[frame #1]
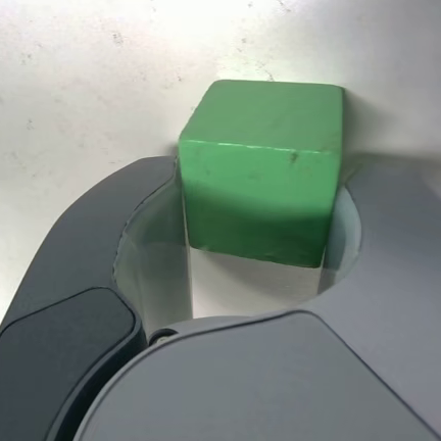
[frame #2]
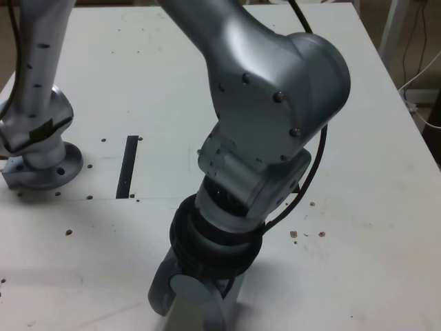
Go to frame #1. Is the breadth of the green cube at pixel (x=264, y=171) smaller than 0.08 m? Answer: Yes
